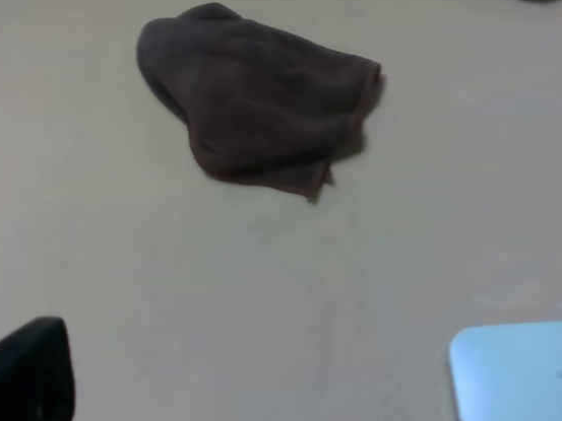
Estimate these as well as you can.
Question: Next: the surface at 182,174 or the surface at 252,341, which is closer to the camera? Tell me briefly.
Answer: the surface at 252,341

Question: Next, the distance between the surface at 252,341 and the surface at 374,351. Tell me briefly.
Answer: 0.072 meters

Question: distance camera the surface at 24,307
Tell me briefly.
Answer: I'd say 0.399 meters.

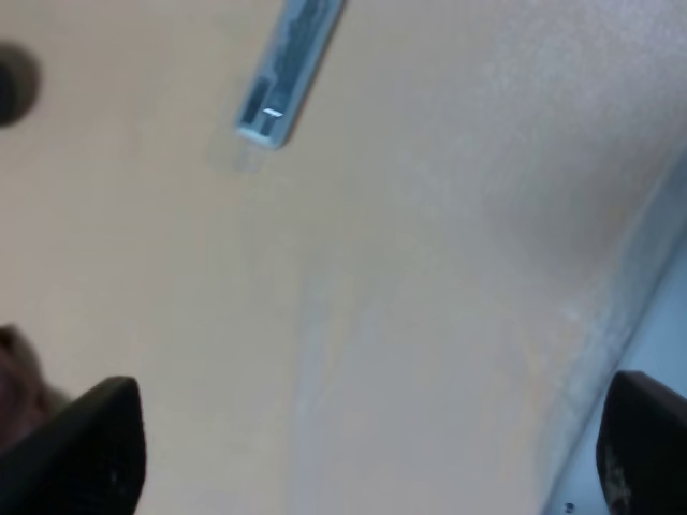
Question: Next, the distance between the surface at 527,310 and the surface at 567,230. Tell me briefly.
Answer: 0.058 meters

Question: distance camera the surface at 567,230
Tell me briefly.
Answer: I'd say 0.420 meters.

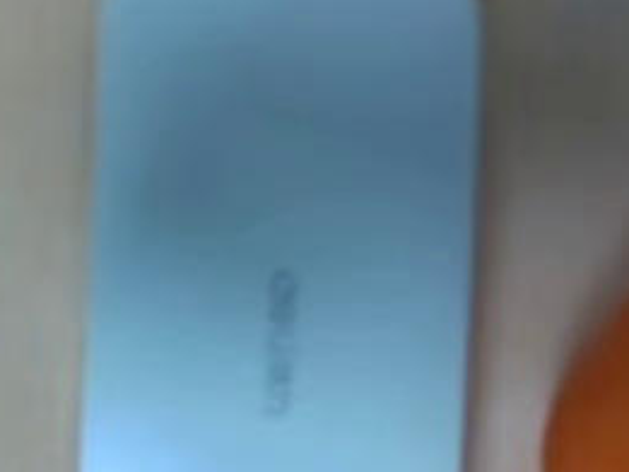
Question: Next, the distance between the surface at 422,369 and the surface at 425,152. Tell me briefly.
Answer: 0.030 meters

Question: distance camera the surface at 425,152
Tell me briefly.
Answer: I'd say 0.208 meters.

